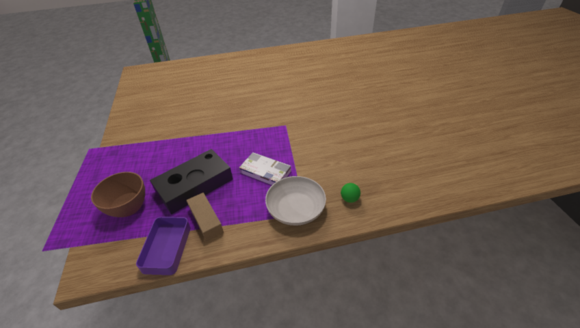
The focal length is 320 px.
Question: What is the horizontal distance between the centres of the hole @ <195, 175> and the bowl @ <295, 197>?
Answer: 9.2 inches

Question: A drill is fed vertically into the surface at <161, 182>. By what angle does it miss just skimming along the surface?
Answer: 90 deg

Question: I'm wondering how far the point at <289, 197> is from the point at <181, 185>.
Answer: 9.4 inches

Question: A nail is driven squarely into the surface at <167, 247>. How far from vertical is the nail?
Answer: 0 deg

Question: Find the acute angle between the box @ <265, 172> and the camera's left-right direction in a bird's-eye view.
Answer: 28 deg

